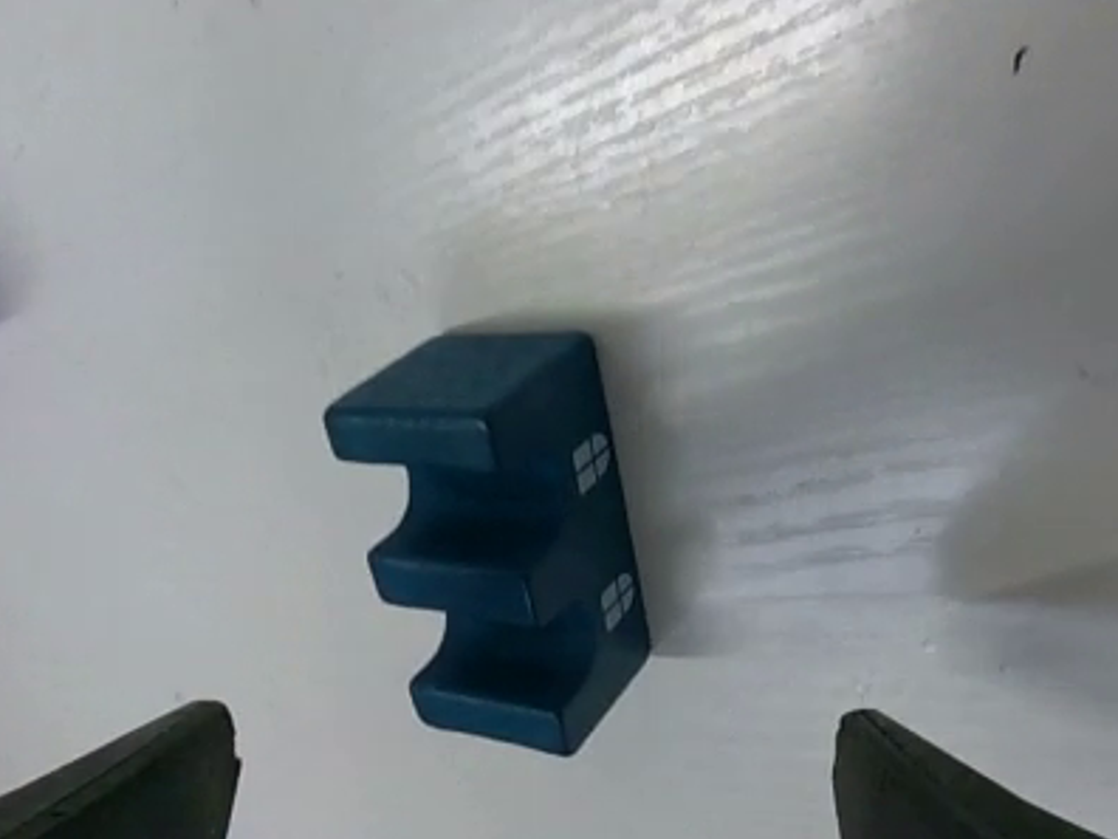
> width of the dark blue block at (506, 540)?
[A] 1.6 inches
[B] 3.3 inches
[A] 1.6 inches
> Camera distance of the dark blue block at (506, 540)?
[A] 28.9 inches
[B] 61.7 inches
[C] 6.3 inches
[D] 13.5 inches
[C] 6.3 inches
> What's the physical length of the dark blue block at (506, 540)?
[A] 1.6 inches
[B] 2.5 inches
[B] 2.5 inches
